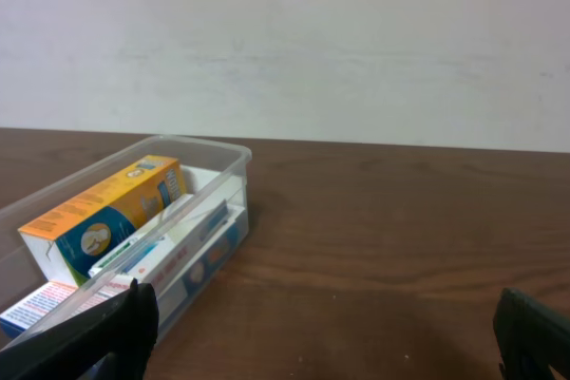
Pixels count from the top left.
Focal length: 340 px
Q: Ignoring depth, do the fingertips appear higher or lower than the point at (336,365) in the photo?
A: The fingertips are higher in the photo.
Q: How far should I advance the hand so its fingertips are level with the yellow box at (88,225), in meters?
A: It's 0.159 m.
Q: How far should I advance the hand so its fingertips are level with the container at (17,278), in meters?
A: It's 0.142 m.
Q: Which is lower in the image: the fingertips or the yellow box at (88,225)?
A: In the image, the fingertips appear lower than the yellow box at (88,225).
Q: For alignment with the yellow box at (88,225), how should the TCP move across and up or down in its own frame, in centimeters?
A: It's 18.9 cm to the left and 6.7 cm down in the gripper's frame.
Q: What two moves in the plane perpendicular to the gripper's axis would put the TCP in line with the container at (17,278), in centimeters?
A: Aligning the claw with the container at (17,278) in the gripper frame takes 24.5 cm to the left and 10.5 cm down.
